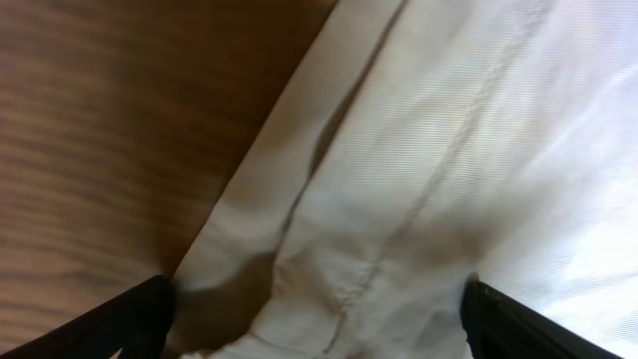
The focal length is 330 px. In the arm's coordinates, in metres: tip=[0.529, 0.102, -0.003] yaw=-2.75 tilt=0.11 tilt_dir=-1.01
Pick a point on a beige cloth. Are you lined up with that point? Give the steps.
Beige cloth: at (473, 179)
Where the gripper would land: (317, 291)
Gap right in the picture ≈ 0.040 m
Gap up in the picture ≈ 0.037 m
Picture right, in the arm's axes = (cos(yaw), sin(yaw)) = (cos(-2.75), sin(-2.75)) = (-0.924, -0.382)
Picture up, in the arm's axes = (-sin(yaw), cos(yaw)) = (0.382, -0.924)
Move = gap right · picture right + gap up · picture up = 0.040 · (-0.924, -0.382) + 0.037 · (0.382, -0.924) = (-0.023, -0.049) m
Target = tip + move = (0.529, 0.102) + (-0.023, -0.049) = (0.506, 0.053) m
Length of the move = √((-0.023)² + (-0.049)²) = 0.054 m
Lined up (within 0.02 m)? 0.054 ≥ 0.02, so no
